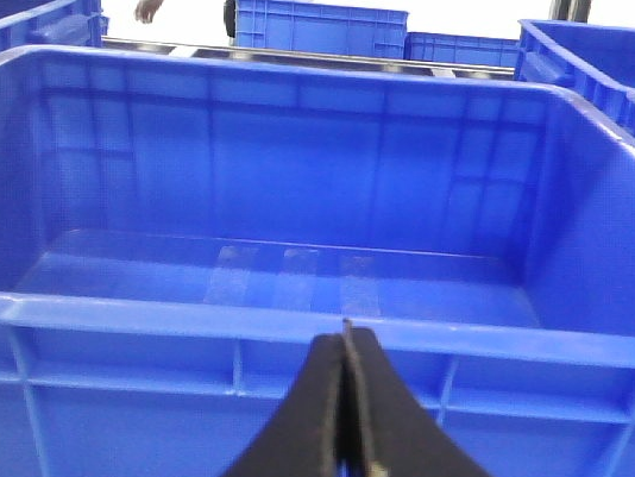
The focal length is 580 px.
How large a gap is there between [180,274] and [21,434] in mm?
250

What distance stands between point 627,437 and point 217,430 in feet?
0.45

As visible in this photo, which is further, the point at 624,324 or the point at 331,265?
the point at 331,265

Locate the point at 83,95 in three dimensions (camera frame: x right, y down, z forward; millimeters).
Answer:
(-174, -107, 442)

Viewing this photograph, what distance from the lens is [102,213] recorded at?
1.608 ft

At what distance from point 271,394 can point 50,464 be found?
8.6cm

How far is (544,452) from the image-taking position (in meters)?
0.20

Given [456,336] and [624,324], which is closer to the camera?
[456,336]

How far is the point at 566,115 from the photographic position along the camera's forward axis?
1.325 ft

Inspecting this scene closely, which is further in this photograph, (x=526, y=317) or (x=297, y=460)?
(x=526, y=317)

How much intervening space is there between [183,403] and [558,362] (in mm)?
121

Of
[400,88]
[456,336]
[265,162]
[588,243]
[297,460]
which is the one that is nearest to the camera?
[297,460]

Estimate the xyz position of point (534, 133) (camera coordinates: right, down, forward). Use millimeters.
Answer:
(165, -80, 437)

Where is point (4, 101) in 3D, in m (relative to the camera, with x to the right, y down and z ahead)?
(-0.210, -0.092, 0.400)

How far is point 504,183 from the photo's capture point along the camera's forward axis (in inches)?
18.01

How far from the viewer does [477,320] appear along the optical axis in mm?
425

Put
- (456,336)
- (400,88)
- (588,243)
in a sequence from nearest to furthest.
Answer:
(456,336) → (588,243) → (400,88)

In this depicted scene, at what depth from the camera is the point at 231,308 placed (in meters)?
0.18

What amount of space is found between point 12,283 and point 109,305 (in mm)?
289

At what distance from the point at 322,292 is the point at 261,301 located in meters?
0.05

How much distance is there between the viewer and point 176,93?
437mm

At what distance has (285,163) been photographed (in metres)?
0.46

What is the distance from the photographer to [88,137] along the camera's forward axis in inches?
18.03
